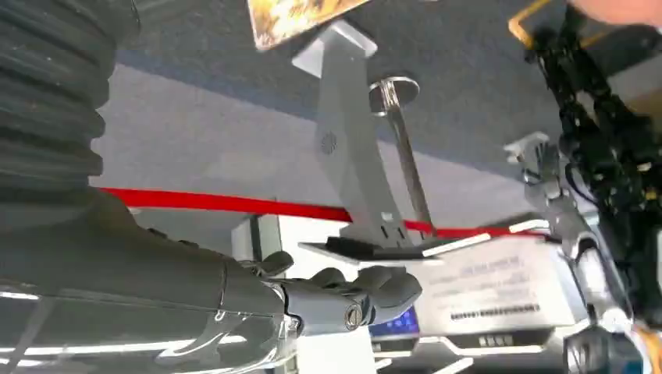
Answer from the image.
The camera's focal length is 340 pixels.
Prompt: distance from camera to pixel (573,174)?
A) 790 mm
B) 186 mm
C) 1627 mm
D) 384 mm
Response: C

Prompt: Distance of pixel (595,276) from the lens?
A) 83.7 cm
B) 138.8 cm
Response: B

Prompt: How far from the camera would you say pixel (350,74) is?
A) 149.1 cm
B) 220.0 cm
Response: A

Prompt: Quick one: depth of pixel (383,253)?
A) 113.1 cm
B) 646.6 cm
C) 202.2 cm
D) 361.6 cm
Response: A

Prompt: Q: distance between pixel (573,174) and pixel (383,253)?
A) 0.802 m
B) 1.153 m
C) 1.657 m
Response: B

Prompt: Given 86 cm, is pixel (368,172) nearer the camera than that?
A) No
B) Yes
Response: A

